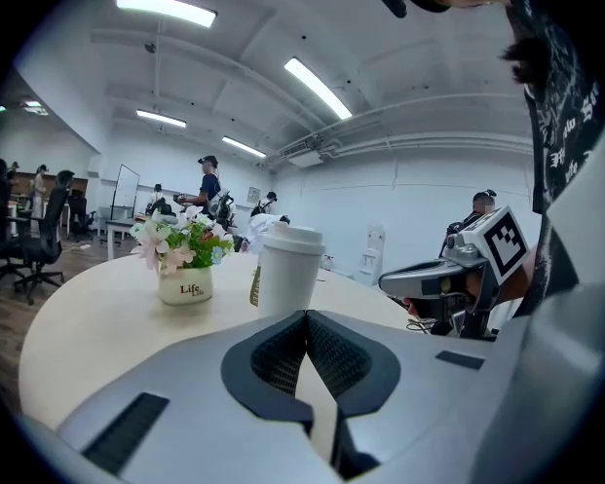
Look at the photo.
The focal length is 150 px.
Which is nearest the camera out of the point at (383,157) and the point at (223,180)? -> the point at (383,157)
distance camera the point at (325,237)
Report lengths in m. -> 3.53 m
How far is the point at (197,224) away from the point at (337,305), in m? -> 0.41 m
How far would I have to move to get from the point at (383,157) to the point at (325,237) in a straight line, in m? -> 2.26 m
